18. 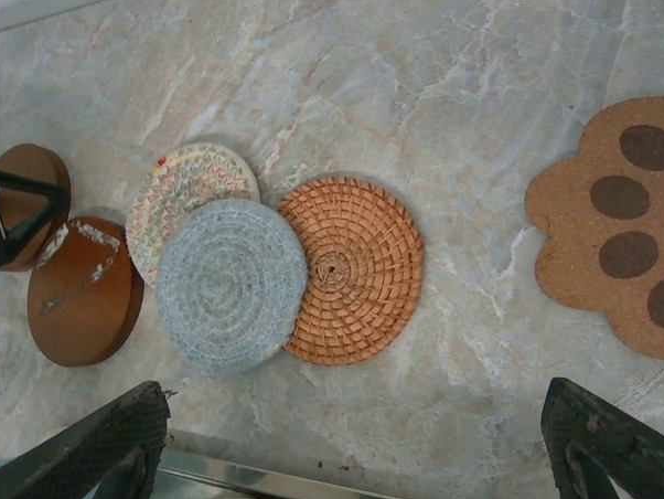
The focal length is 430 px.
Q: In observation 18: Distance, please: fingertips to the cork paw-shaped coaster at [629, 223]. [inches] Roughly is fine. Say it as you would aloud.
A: Seven inches
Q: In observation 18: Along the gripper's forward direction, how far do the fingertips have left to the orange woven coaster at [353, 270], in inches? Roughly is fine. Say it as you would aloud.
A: Six inches
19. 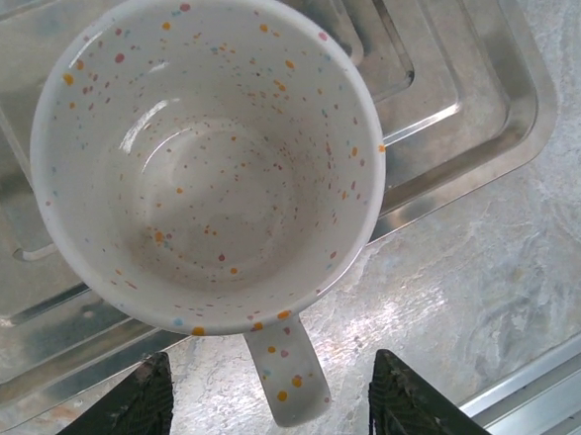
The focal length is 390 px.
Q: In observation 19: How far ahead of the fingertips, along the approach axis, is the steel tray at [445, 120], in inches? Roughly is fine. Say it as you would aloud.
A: Six inches
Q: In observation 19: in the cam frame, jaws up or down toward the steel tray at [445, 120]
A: Up
